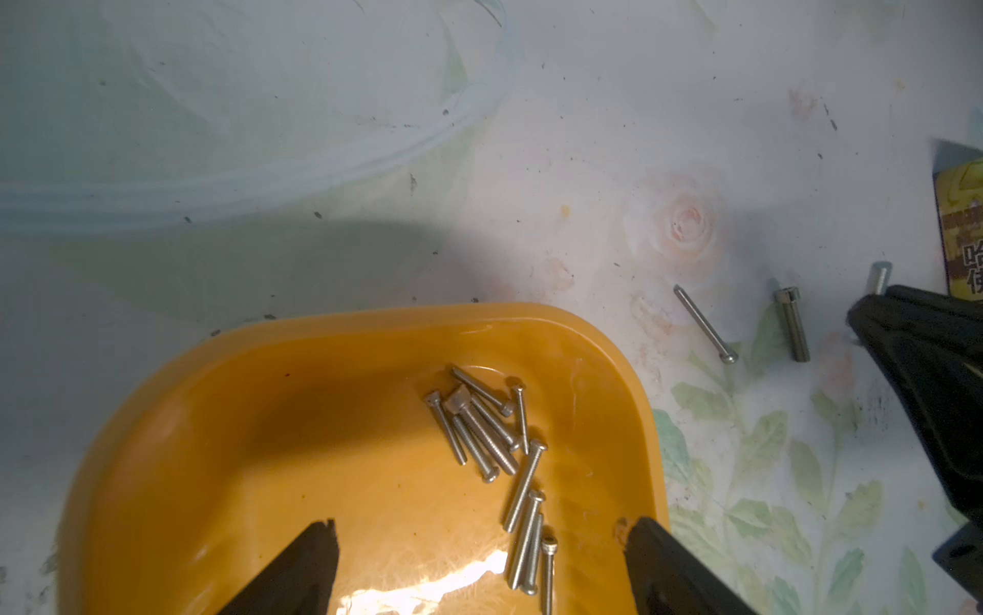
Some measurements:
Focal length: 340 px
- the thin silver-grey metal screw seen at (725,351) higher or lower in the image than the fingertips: higher
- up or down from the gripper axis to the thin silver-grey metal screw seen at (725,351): down
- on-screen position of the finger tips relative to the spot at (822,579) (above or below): above
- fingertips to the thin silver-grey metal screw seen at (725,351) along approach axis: 12.3 centimetres
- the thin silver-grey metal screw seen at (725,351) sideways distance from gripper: right by 15.2 centimetres
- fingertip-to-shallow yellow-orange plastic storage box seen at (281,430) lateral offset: left by 8.2 centimetres
